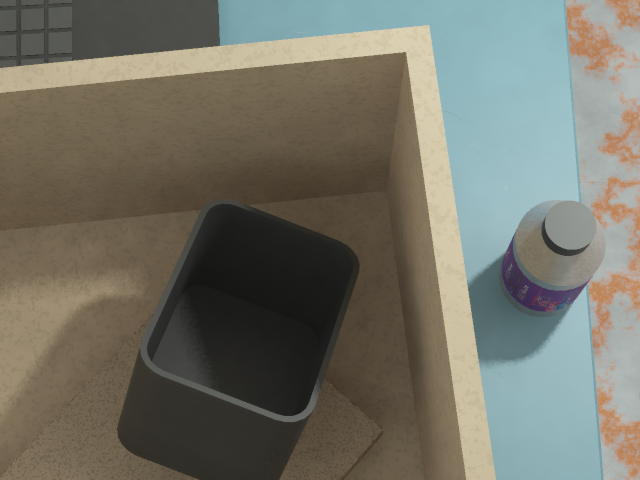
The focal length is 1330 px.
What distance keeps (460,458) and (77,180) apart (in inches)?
12.25

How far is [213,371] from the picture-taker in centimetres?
80.4

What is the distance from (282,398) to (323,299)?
0.07m

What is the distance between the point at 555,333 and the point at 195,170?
0.26 meters

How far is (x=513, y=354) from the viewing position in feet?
2.84

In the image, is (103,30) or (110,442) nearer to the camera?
(110,442)

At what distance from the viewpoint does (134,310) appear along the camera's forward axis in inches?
34.27

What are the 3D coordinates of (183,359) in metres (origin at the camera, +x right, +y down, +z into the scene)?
(-0.082, 0.072, 0.804)

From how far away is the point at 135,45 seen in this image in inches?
36.08

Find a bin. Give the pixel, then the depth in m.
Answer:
(240, 342), 0.822 m

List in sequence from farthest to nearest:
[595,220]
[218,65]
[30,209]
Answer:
[30,209]
[595,220]
[218,65]

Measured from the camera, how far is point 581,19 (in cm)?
166.1

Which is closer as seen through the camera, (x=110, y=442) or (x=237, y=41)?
(x=110, y=442)

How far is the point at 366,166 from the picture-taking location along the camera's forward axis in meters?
0.84

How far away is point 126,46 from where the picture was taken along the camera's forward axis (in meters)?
0.92

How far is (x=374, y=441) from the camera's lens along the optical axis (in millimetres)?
827

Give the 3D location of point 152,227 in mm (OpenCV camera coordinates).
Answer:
(-111, -8, 887)

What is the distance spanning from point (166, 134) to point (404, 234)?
0.508ft
